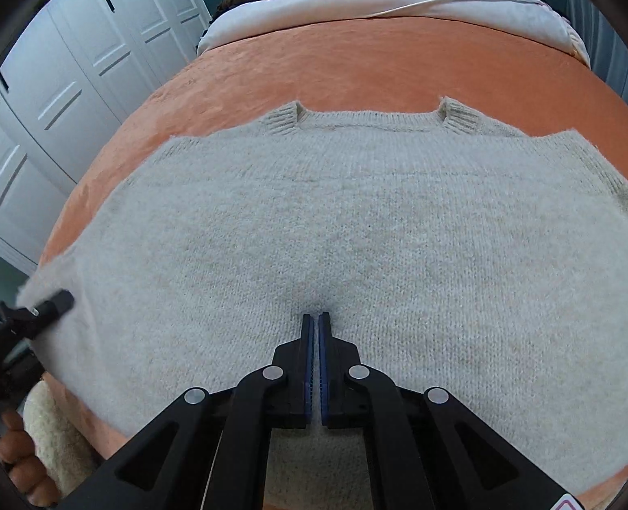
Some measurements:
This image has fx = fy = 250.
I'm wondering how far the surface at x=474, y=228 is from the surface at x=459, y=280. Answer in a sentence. They're about 3 cm apart.
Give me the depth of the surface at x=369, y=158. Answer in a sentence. It's roughly 16 cm from the lens.
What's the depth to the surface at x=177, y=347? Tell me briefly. Approximately 12 cm.
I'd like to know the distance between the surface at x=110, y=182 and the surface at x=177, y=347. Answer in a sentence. I'd say 34 cm.
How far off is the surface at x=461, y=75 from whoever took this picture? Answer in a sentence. The camera is 23 cm from the surface at x=461, y=75.
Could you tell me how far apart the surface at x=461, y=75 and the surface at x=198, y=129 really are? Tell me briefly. Estimated: 36 cm.
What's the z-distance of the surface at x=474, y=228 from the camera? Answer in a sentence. I'd estimate 12 cm.
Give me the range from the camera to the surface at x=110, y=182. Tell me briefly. 29 cm.
